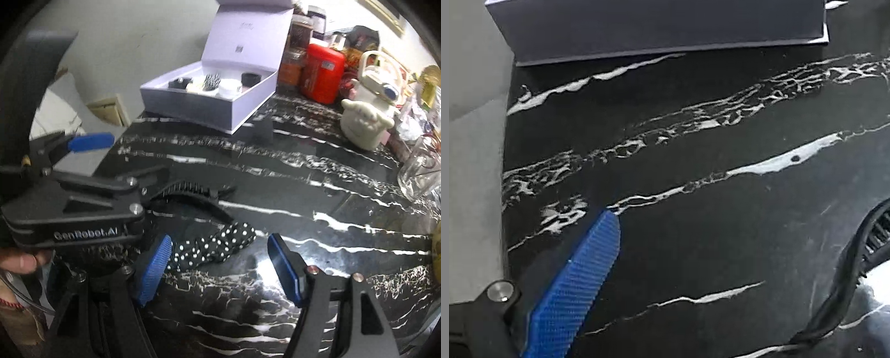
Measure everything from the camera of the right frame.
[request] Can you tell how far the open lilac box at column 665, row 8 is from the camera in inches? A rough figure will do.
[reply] 8 inches
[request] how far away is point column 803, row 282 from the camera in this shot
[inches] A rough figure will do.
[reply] 6 inches
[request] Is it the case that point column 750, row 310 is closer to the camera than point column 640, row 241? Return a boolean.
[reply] true
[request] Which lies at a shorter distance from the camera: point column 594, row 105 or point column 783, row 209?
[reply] point column 783, row 209
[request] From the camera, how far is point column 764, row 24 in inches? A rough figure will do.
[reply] 8 inches
